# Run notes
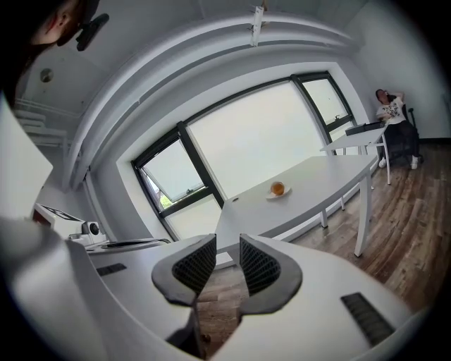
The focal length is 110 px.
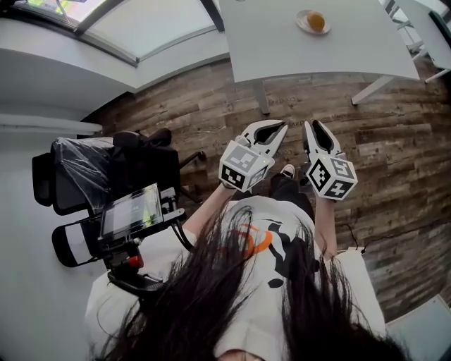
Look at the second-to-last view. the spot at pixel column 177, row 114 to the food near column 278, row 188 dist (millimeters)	1175
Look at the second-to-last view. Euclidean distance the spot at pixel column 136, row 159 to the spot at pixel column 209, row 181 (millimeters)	1165
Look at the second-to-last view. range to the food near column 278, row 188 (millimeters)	507
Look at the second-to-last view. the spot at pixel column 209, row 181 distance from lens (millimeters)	1193
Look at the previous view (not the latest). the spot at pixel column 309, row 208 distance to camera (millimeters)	306
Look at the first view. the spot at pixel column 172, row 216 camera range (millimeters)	1368
